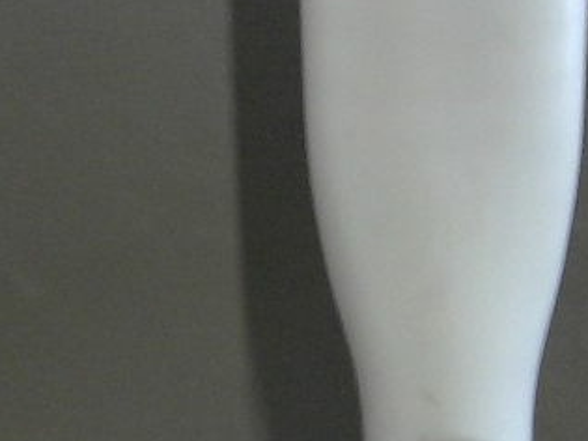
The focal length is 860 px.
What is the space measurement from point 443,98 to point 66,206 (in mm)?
109

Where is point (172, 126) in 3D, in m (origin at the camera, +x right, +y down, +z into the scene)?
(-0.026, -0.021, 0.189)

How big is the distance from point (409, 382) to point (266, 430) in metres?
0.09

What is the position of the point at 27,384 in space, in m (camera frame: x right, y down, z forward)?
(-0.059, 0.036, 0.202)

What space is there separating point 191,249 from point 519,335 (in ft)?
0.30

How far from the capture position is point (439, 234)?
0.12 metres

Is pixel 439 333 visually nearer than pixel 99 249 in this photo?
Yes

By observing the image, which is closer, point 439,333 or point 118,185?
point 439,333

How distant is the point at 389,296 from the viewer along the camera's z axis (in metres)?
0.12

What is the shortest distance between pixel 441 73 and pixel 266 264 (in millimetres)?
88

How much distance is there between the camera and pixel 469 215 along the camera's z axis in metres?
0.11

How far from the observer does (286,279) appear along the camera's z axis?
191mm

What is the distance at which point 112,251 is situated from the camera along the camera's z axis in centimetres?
19.5

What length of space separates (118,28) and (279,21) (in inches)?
1.38

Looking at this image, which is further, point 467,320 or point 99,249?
point 99,249

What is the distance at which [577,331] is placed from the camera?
0.18m

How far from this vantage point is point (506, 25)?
0.11 meters

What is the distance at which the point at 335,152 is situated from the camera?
0.388 ft

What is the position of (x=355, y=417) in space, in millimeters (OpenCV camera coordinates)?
(14, 43, 194)

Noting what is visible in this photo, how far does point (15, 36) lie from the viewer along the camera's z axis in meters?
0.19
